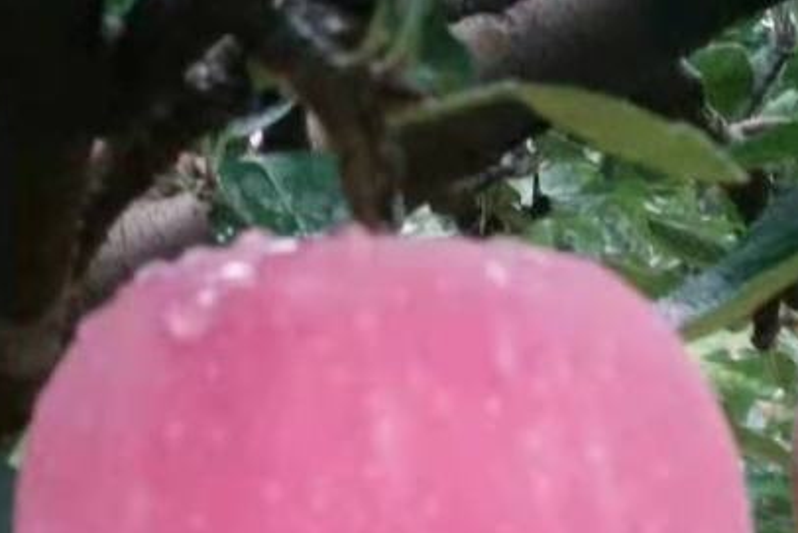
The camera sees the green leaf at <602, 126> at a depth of 452 mm.
